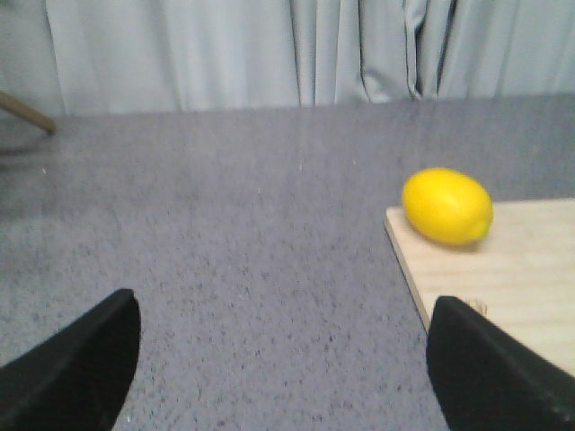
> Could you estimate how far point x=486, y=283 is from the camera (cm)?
It's 37.6 centimeters away.
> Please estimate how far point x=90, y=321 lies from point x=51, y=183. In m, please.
My estimate is 0.534 meters.
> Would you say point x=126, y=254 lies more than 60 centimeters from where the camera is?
nope
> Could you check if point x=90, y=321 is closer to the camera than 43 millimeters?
nope
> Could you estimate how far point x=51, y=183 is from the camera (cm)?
55.5 centimeters or so.
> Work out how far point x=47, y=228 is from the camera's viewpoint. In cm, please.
Roughly 48.3 centimeters from the viewpoint.
